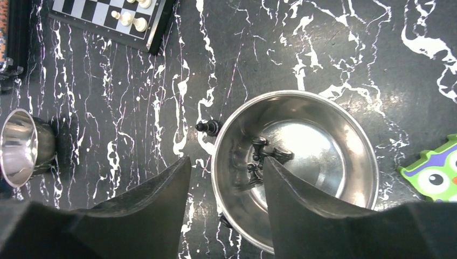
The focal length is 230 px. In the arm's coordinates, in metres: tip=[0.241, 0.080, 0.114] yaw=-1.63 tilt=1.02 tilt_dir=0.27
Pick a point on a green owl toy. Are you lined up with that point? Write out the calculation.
Green owl toy: at (430, 174)
Going straight down, the gripper lands at: (273, 158)
Gap right in the image ≈ 0.123 m
Gap up in the image ≈ -0.008 m
Image right, in the arm's axes = (cos(yaw), sin(yaw)) = (cos(-1.63), sin(-1.63)) = (-0.059, -0.998)
Image up, in the arm's axes = (-sin(yaw), cos(yaw)) = (0.998, -0.059)
Move = gap right × image right + gap up × image up = 0.123 × (-0.059, -0.998) + (-0.008) × (0.998, -0.059) = (-0.015, -0.122) m
New position = tip + move = (0.241, 0.080) + (-0.015, -0.122) = (0.226, -0.042) m
Distance to move = √((-0.015)² + (-0.122)²) = 0.123 m
Lined up (within 0.02 m)? 0.123 ≥ 0.02, so no
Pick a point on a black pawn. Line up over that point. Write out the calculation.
Black pawn: at (259, 141)
Going straight down, the gripper lands at: (273, 158)
Gap right in the image ≈ -0.012 m
Gap up in the image ≈ 0.017 m
Image right, in the arm's axes = (cos(yaw), sin(yaw)) = (cos(-1.63), sin(-1.63)) = (-0.059, -0.998)
Image up, in the arm's axes = (-sin(yaw), cos(yaw)) = (0.998, -0.059)
Move = gap right × image right + gap up × image up = -0.012 × (-0.059, -0.998) + 0.017 × (0.998, -0.059) = (0.018, 0.011) m
New position = tip + move = (0.241, 0.080) + (0.018, 0.011) = (0.259, 0.091) m
Distance to move = √(0.018² + 0.011²) = 0.021 m
Already lined up (within 0.02 m)? 0.021 ≥ 0.02, so no
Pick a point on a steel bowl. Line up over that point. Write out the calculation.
Steel bowl: at (305, 125)
Going straight down, the gripper lands at: (273, 158)
Gap right in the image ≈ 0.032 m
Gap up in the image ≈ 0.033 m
Image right, in the arm's axes = (cos(yaw), sin(yaw)) = (cos(-1.63), sin(-1.63)) = (-0.059, -0.998)
Image up, in the arm's axes = (-sin(yaw), cos(yaw)) = (0.998, -0.059)
Move = gap right × image right + gap up × image up = 0.032 × (-0.059, -0.998) + 0.033 × (0.998, -0.059) = (0.031, -0.034) m
New position = tip + move = (0.241, 0.080) + (0.031, -0.034) = (0.272, 0.046) m
Distance to move = √(0.031² + (-0.034)²) = 0.046 m
Already lined up (within 0.02 m)? 0.046 ≥ 0.02, so no
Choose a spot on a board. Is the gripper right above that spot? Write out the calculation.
Board: at (86, 13)
Going straight down, the gripper lands at: (273, 158)
Gap right in the image ≈ -0.300 m
Gap up in the image ≈ 0.227 m
Image right, in the arm's axes = (cos(yaw), sin(yaw)) = (cos(-1.63), sin(-1.63)) = (-0.059, -0.998)
Image up, in the arm's axes = (-sin(yaw), cos(yaw)) = (0.998, -0.059)
Move = gap right × image right + gap up × image up = -0.300 × (-0.059, -0.998) + 0.227 × (0.998, -0.059) = (0.244, 0.286) m
New position = tip + move = (0.241, 0.080) + (0.244, 0.286) = (0.485, 0.366) m
Distance to move = √(0.244² + 0.286²) = 0.376 m
Lined up (within 0.02 m)? 0.376 ≥ 0.02, so no
